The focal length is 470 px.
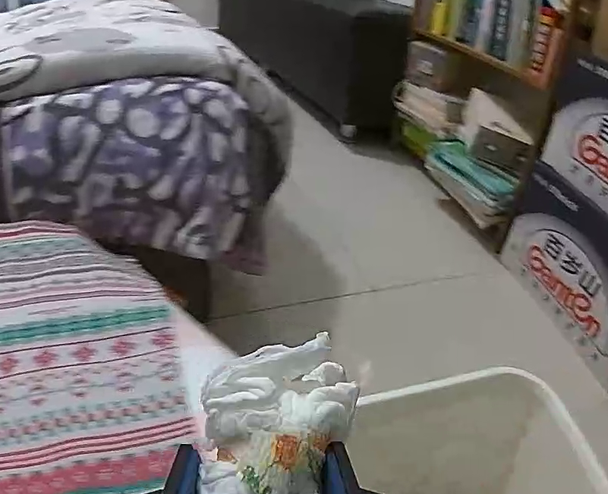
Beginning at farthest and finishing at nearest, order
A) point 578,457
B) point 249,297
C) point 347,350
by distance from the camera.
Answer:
point 249,297 → point 347,350 → point 578,457

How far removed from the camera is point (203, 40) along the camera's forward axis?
0.576m

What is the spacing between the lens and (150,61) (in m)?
0.516

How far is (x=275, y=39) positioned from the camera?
156.5cm

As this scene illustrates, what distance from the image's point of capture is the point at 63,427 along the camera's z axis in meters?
0.240

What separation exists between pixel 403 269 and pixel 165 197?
50.7cm

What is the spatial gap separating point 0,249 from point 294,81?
125.9 cm

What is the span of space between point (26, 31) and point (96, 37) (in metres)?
0.466

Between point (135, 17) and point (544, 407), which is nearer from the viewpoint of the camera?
point (544, 407)

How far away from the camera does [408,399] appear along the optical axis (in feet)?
0.960

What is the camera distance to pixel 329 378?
0.128m

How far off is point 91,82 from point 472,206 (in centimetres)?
74.4

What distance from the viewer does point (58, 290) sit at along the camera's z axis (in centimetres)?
34.1

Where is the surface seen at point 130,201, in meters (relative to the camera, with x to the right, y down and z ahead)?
(-0.180, -0.053, 0.472)

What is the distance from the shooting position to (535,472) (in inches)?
12.07

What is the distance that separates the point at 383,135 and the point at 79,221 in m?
1.023

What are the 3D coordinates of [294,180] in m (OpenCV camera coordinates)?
(-0.020, -0.156, 1.085)

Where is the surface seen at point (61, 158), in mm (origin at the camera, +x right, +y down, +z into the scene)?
(-250, -103, 442)

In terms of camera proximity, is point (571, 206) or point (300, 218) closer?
point (571, 206)

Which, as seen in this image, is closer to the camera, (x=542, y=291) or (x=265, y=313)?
(x=265, y=313)

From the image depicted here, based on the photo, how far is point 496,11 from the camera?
87.4cm

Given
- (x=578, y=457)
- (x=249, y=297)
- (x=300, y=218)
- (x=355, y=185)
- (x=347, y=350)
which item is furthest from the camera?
(x=355, y=185)

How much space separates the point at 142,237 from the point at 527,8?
82.8cm
